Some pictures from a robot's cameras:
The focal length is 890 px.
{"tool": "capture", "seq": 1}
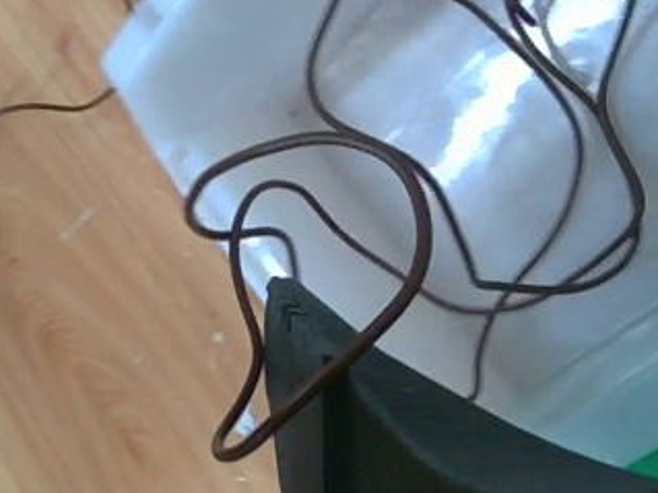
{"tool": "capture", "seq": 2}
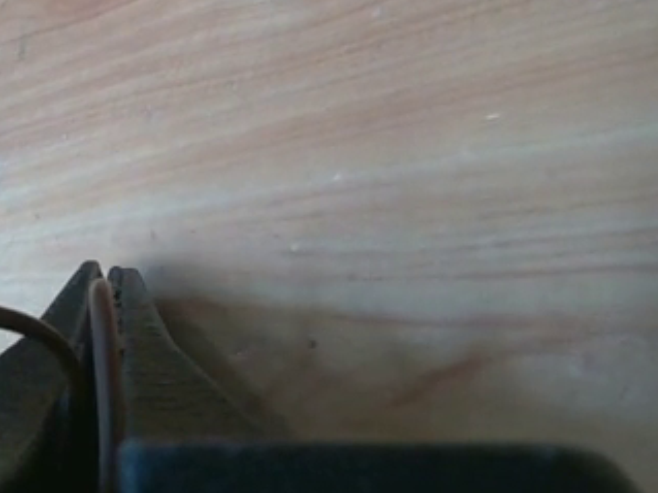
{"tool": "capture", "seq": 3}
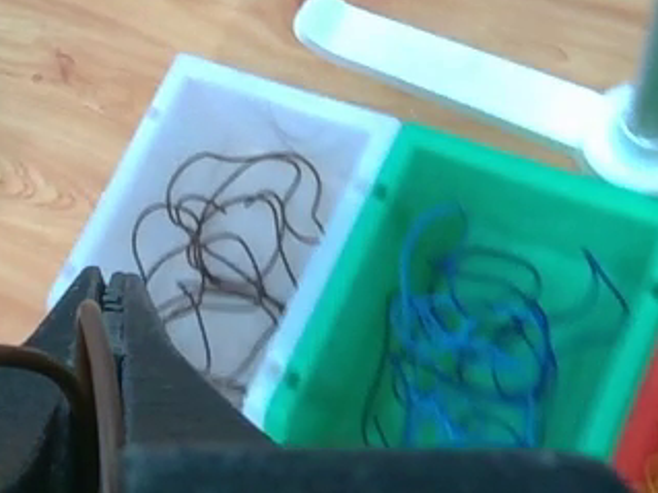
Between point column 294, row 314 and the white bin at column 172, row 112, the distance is 0.12 m.
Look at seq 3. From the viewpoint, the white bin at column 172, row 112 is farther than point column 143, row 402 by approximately 0.35 m.
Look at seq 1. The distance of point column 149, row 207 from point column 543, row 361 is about 0.13 m.
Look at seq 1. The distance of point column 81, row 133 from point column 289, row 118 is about 0.10 m.
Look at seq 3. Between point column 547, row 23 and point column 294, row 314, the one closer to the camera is point column 294, row 314.
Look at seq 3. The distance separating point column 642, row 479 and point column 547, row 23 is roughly 0.25 m.
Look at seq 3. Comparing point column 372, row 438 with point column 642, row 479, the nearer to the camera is point column 642, row 479.
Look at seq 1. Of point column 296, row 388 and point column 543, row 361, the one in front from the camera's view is point column 296, row 388.
